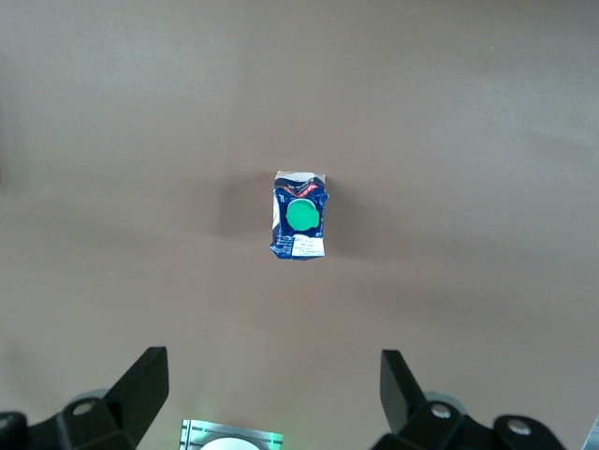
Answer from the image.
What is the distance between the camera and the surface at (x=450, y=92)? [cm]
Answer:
Close to 53.6 cm.
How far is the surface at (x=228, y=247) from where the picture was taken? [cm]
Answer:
About 60.1 cm from the camera.
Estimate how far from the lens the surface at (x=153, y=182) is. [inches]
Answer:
The camera is 22.6 in from the surface at (x=153, y=182).
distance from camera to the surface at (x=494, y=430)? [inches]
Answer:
Roughly 3.9 in from the viewpoint.
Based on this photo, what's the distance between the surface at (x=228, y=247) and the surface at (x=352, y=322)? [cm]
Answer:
Just about 24.9 cm.
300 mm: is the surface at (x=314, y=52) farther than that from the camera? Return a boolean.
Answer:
True
